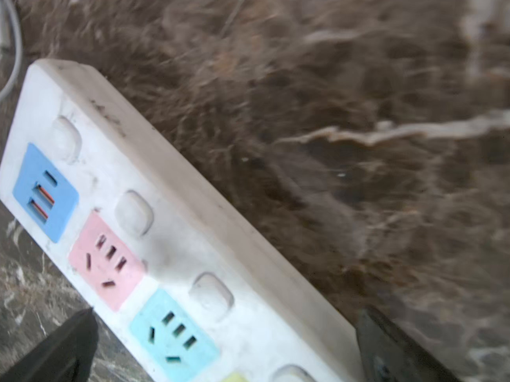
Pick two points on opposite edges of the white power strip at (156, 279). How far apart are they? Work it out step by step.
Real size ≈ 7.9 cm
Edge pixels: (109, 327), (232, 205)
Size in pixels = sqrt((232 - 109)^2 + (327 - 205)^2) = 173 px
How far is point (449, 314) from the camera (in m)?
0.097
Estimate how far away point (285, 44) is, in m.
0.098
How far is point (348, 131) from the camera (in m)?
0.097
